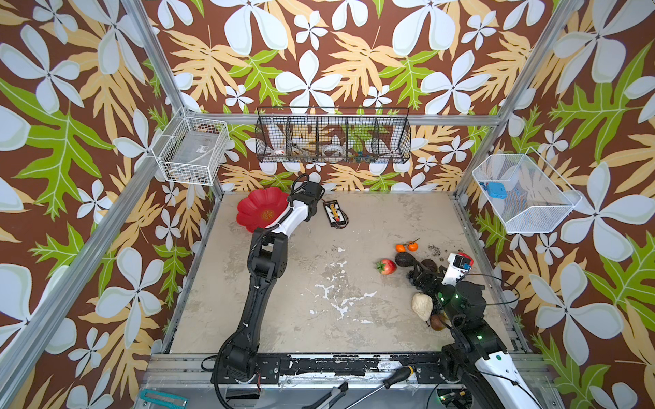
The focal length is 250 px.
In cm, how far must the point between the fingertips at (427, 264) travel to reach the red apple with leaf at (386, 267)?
16.9
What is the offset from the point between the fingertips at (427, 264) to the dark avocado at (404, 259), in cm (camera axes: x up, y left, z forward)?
-0.8, 2.7, 14.6
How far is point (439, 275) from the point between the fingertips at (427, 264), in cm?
9.4
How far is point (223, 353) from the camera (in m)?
0.661
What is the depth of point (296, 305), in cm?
89.4
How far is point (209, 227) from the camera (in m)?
1.138
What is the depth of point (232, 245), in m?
1.053
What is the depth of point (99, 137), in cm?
59.2
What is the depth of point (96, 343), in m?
0.584
